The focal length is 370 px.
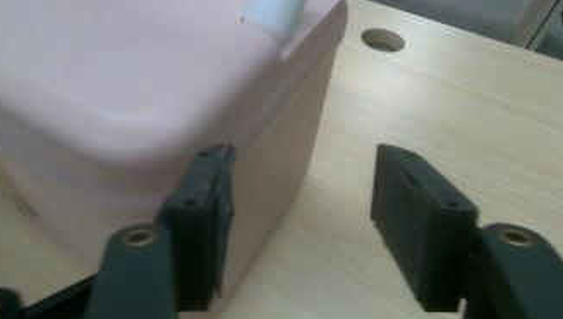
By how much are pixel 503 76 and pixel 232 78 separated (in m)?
0.37

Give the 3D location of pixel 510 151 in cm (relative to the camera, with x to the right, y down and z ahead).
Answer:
(19.2, -0.7, 31.7)

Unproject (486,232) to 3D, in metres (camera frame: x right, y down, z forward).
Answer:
(0.037, 0.013, 0.069)

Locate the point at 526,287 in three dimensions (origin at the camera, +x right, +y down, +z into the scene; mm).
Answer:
(36, 19, 57)

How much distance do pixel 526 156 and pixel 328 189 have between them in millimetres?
175

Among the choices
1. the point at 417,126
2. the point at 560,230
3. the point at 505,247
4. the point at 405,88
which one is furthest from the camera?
the point at 405,88

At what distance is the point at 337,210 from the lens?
26.3 centimetres

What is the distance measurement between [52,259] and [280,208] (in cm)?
14.3

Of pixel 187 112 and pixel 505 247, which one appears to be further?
pixel 187 112

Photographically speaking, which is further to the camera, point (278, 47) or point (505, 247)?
point (278, 47)

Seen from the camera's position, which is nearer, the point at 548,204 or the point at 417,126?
the point at 548,204

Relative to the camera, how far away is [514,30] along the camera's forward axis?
60.81 inches

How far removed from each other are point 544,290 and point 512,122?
338 millimetres

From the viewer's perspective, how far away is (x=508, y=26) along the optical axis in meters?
1.62

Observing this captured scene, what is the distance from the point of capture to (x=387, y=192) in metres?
0.09

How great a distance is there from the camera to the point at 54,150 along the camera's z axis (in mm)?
107

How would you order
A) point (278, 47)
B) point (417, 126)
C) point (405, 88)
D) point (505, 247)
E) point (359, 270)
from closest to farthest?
point (505, 247), point (278, 47), point (359, 270), point (417, 126), point (405, 88)

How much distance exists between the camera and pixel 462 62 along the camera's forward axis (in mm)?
403

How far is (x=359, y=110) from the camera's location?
1.101 ft

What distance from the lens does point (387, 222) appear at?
9.3cm

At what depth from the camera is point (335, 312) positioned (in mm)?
216

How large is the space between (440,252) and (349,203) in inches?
7.70

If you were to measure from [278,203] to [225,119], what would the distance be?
0.13m
